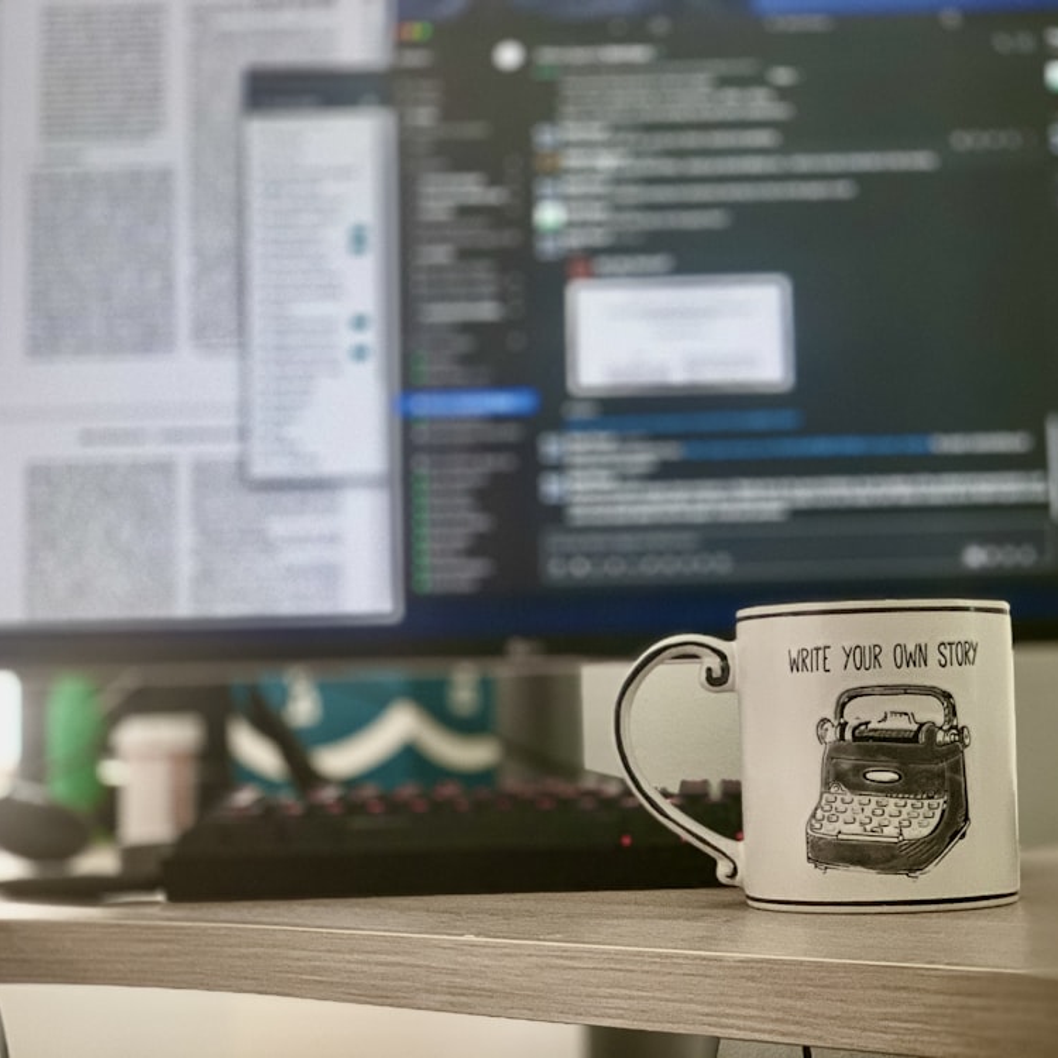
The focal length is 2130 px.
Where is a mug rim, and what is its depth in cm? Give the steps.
Location: (879, 607)
Edges: (735, 615), (1006, 604)
Apparent size = √((1006 - 735)² + (615 - 604)²) = 271 px
True size ≈ 8.2 cm
Distance = focal length · true size / apparent size = 2130 · 8.2 / 271 = 64.5 cm
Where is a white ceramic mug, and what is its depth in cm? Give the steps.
Location: (861, 755)
Edges: (621, 687), (1016, 800)
Apparent size = √((1016 - 621)² + (800 - 687)²) = 411 px
True size ≈ 12.3 cm
Distance = focal length · true size / apparent size = 2130 · 12.3 / 411 = 63.7 cm
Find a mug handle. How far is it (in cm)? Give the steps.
Location: (627, 748)
Edges: (666, 641), (720, 880)
Apparent size = √((720 - 666)² + (880 - 641)²) = 245 px
True size ≈ 7.7 cm
Distance = focal length · true size / apparent size = 2130 · 7.7 / 245 = 66.9 cm
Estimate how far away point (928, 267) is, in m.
0.991
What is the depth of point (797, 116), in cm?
99.3
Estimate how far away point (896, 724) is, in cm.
63.7
